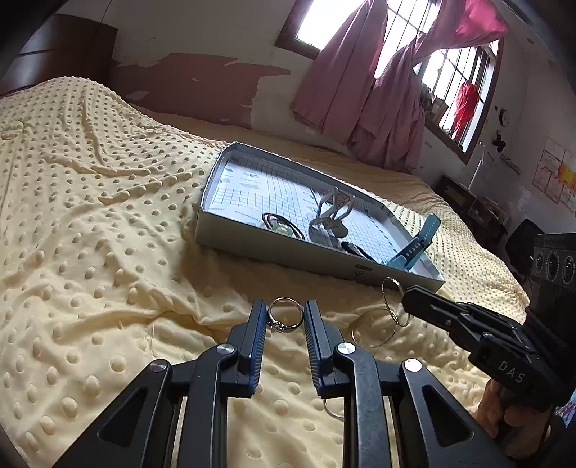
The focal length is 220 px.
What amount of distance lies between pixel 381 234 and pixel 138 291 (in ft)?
1.217

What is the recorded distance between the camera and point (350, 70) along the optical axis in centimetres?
79.6

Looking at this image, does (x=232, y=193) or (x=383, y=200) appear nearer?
(x=232, y=193)

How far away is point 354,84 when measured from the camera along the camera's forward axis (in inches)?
33.48

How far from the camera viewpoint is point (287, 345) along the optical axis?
0.154m

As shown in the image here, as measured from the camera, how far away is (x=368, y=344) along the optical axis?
0.597 feet

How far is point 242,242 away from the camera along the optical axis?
0.601 ft

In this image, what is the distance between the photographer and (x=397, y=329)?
0.632 ft

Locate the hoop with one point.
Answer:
(393, 301)

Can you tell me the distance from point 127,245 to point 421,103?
168.6 centimetres

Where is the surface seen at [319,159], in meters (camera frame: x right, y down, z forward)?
(0.164, -0.430, 0.973)

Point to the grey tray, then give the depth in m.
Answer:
(273,253), 0.194 m

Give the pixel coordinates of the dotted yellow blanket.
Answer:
(89, 234)

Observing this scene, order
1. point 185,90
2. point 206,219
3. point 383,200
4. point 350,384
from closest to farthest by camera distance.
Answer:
point 350,384
point 206,219
point 383,200
point 185,90

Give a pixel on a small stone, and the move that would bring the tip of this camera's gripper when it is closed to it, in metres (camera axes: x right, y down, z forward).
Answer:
(285, 315), offset (0.001, 0.016, 0.038)

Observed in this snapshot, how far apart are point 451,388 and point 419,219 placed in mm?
560

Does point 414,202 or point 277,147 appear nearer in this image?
point 277,147

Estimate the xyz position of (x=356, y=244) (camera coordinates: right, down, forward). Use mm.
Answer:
(102, -9, 304)

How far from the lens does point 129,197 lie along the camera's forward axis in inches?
7.79

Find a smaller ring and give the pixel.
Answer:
[333,408]

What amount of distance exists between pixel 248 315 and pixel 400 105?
140.7 centimetres

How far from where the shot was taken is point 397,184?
41.80 inches
